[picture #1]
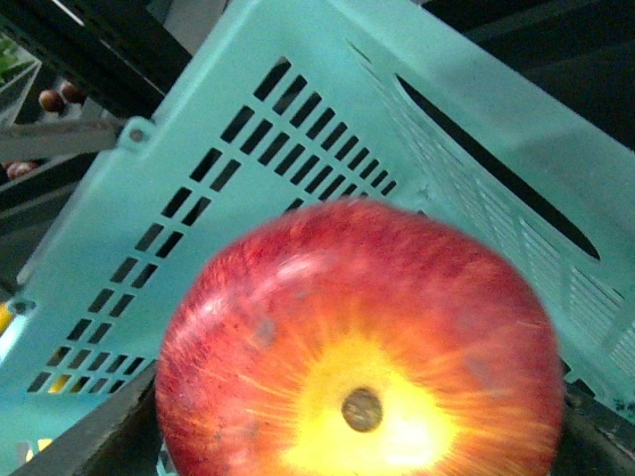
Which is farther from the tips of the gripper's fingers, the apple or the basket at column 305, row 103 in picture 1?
The basket.
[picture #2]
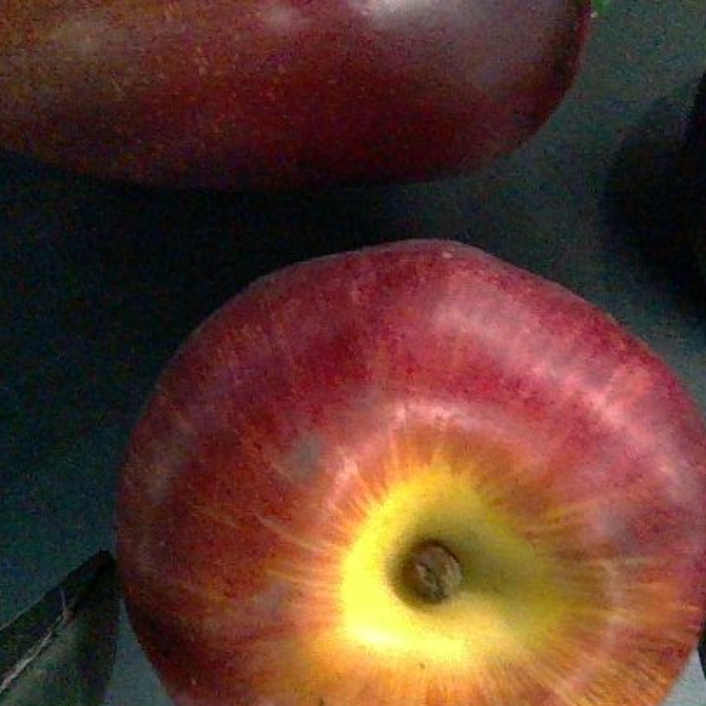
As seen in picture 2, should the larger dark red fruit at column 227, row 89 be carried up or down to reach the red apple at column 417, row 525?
Down.
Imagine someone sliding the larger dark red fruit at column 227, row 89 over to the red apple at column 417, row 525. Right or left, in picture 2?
Right.
